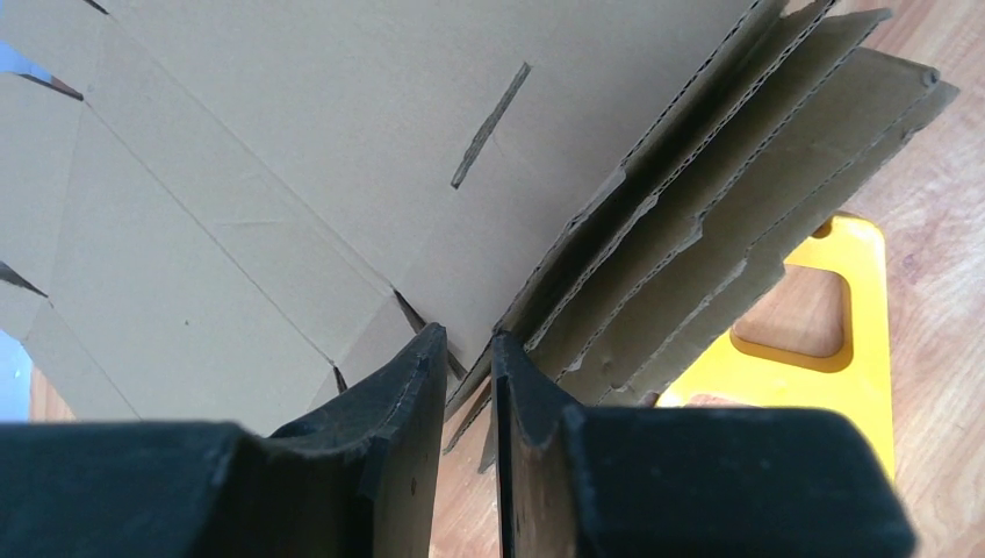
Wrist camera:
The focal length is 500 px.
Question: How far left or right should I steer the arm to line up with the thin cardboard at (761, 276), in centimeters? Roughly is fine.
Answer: Right by 9 centimeters

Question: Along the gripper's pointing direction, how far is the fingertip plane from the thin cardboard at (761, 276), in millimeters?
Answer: Approximately 11 millimeters

